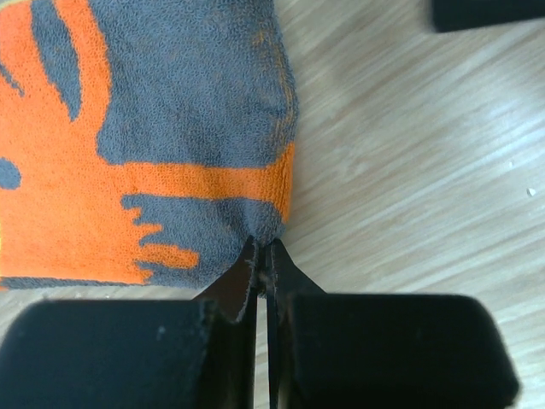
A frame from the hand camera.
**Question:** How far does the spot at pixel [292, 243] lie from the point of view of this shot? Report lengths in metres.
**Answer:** I'd say 0.151 metres.

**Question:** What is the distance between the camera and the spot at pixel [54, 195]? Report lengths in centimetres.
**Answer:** Roughly 16.1 centimetres.

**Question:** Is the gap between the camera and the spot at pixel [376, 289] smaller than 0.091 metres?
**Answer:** no

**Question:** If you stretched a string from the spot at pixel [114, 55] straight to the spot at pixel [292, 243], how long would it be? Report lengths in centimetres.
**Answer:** Close to 10.9 centimetres.

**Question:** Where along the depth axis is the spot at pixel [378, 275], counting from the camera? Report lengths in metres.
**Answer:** About 0.145 metres from the camera.

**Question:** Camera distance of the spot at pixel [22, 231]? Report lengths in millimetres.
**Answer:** About 171 millimetres.

